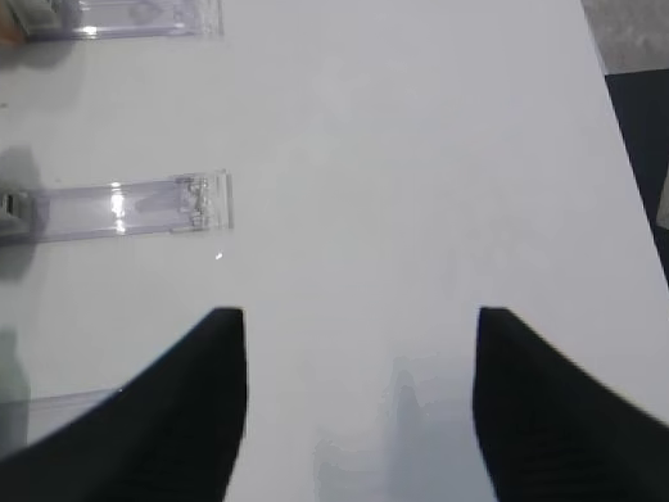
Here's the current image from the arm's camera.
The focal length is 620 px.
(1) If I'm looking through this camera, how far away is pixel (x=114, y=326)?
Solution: I'd estimate 37.2 centimetres.
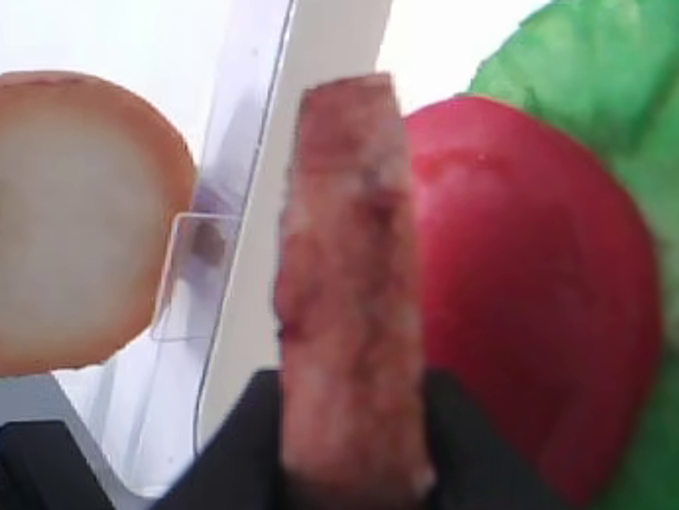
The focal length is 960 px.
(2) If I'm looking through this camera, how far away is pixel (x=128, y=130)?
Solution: I'd estimate 28.9 centimetres.
